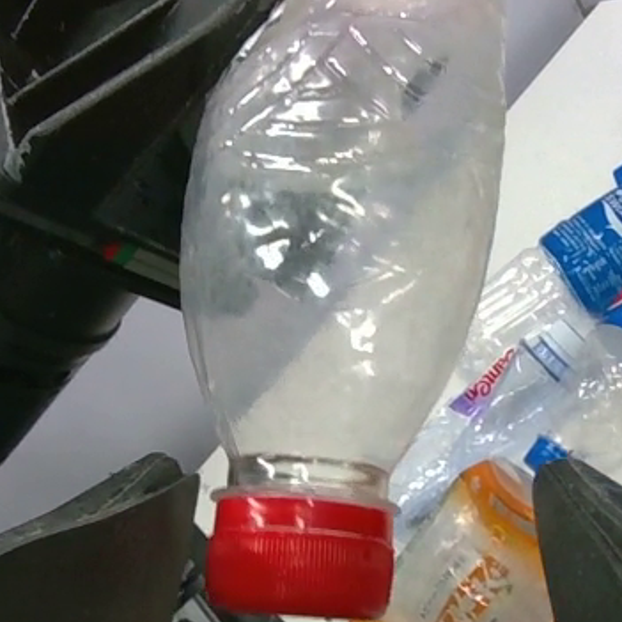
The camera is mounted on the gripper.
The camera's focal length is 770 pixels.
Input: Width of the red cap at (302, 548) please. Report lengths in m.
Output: 0.018 m, roughly.
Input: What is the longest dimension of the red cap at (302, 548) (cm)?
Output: I'd guess 3.0 cm.
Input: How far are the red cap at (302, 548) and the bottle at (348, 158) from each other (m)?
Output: About 0.064 m, straight-line.
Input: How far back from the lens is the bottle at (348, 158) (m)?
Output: Depth: 0.127 m.
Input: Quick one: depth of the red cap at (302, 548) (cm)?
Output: Around 11.9 cm.
